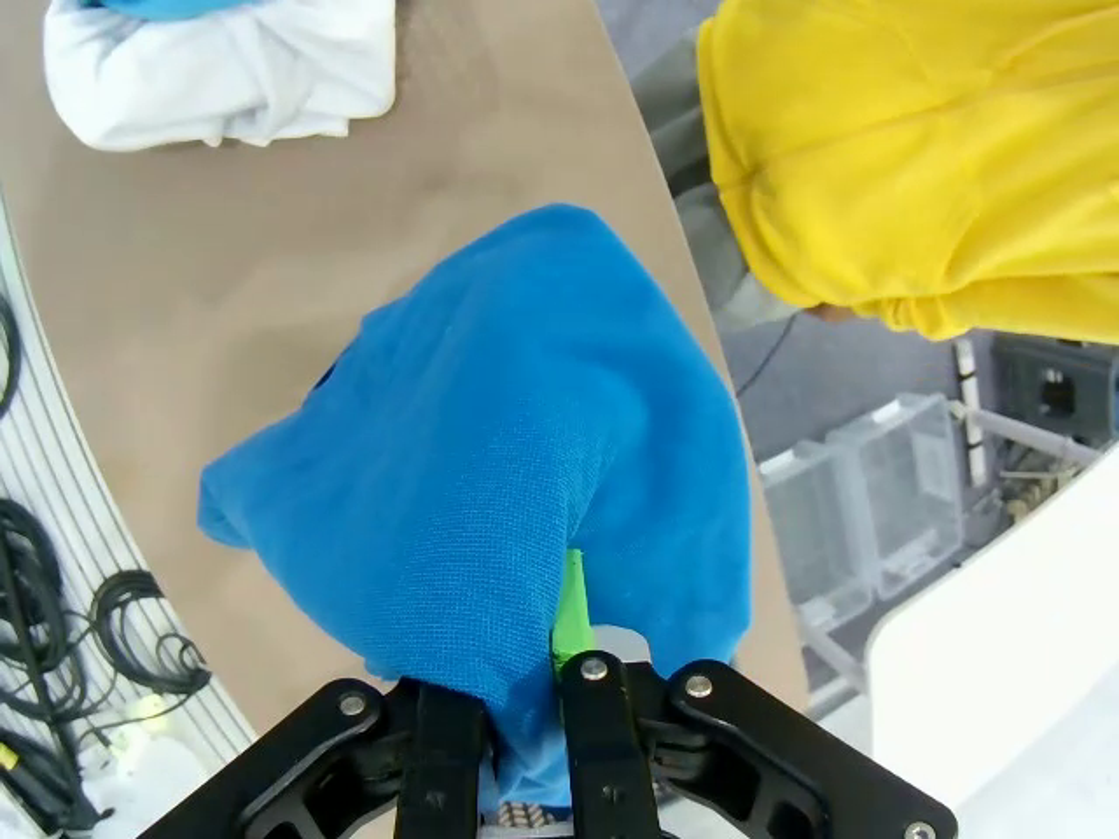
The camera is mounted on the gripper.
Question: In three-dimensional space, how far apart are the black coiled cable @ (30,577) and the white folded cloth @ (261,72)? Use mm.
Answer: 674 mm.

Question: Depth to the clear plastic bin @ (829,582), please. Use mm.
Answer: 1749 mm.

